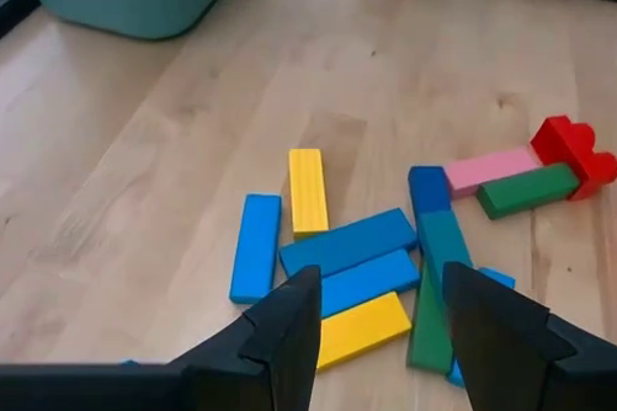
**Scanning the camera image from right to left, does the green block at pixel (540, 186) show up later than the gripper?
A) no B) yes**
A

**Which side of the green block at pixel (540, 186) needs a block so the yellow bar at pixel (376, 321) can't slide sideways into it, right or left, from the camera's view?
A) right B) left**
B

